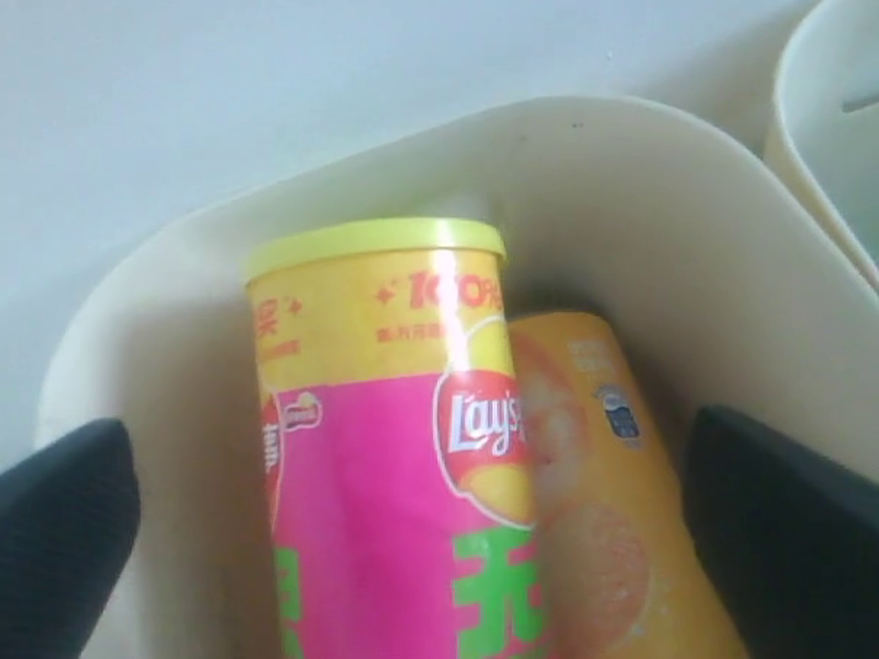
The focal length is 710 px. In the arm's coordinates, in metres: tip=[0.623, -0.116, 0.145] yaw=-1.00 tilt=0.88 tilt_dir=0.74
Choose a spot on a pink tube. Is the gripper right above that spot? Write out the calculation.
Pink tube: pixel (372, 568)
Spot straight below the gripper: (452, 537)
Offset right in the image ~ -0.017 m
Offset up in the image ~ -0.007 m
Image right, in the arm's axes = (cos(yaw), sin(yaw)) = (cos(-1.00), sin(-1.00)) = (0.540, -0.841)
Image up, in the arm's axes = (-sin(yaw), cos(yaw)) = (0.841, 0.540)
Move = offset right * image right + offset up * image up = -0.017 * (0.540, -0.841) + (-0.007) * (0.841, 0.540) = (-0.015, 0.011) m
New position = tip + move = (0.623, -0.116) + (-0.015, 0.011) = (0.608, -0.105) m
Length of the move = sqrt((-0.015)**2 + 0.011**2) = 0.019 m
Lined up (within 0.02 m)? 0.019 < 0.02, so yes
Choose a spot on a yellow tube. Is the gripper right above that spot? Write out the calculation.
Yellow tube: pixel (603, 537)
Spot straight below the gripper: (452, 537)
Offset right in the image ~ 0.034 m
Offset up in the image ~ 0.009 m
Image right, in the arm's axes = (cos(yaw), sin(yaw)) = (cos(-1.00), sin(-1.00)) = (0.540, -0.841)
Image up, in the arm's axes = (-sin(yaw), cos(yaw)) = (0.841, 0.540)
Move = offset right * image right + offset up * image up = 0.034 * (0.540, -0.841) + 0.009 * (0.841, 0.540) = (0.026, -0.024) m
New position = tip + move = (0.623, -0.116) + (0.026, -0.024) = (0.649, -0.140) m
Length of the move = sqrt(0.026**2 + (-0.024)**2) = 0.035 m
Lined up (within 0.02 m)? 0.035 >= 0.02, so no
